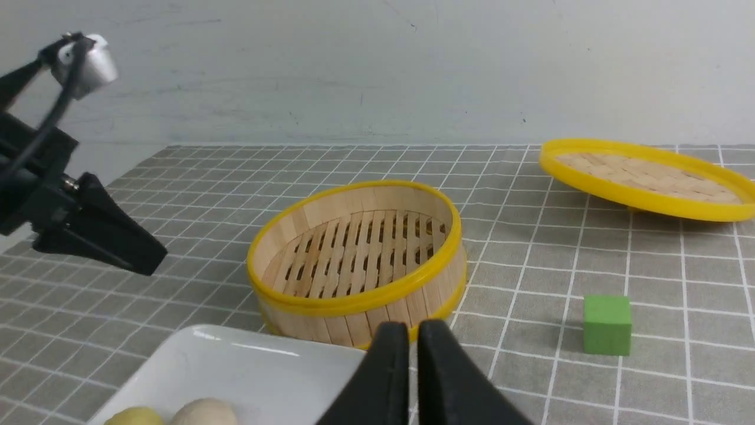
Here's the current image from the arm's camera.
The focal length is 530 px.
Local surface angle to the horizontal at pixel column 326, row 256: 1 degree
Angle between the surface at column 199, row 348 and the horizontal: 31 degrees
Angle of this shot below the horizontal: 29 degrees
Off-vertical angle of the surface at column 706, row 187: 79 degrees
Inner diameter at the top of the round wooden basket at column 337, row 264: 0.217 m
